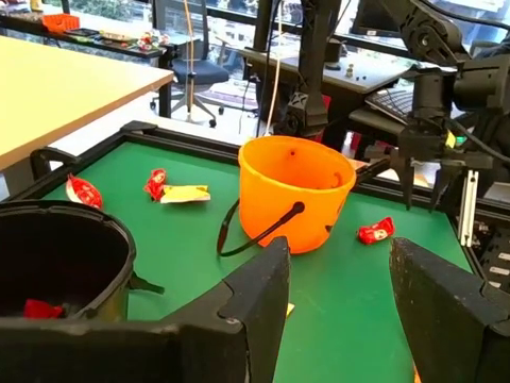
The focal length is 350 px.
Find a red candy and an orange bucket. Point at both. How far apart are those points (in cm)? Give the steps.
Red candy: at (374, 233), depth ≈ 59.5 cm
Orange bucket: at (293, 170), depth ≈ 61.6 cm
Offset in the image plane ≈ 17.8 cm
Depth offset = 61.6 - 59.5 = 2.1 cm
Straight-line distance = √(offset in the image plane² + depth offset²) = √(17.8² + 2.1²) = 17.9 cm
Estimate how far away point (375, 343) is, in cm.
42.6
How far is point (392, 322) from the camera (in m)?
0.459
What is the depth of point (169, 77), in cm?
116.0
